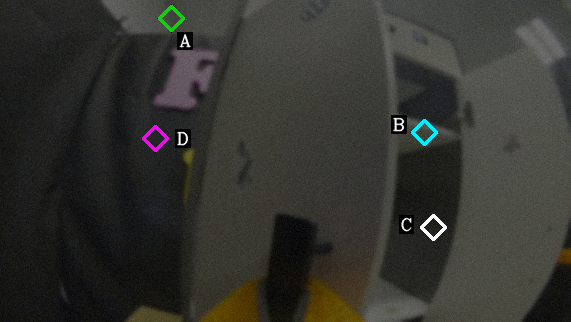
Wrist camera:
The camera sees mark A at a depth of 193 centimetres.
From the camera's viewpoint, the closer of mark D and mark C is mark C.
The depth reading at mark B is 41 centimetres.
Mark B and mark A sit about 276 centimetres from each other.
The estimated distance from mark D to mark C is 92 centimetres.
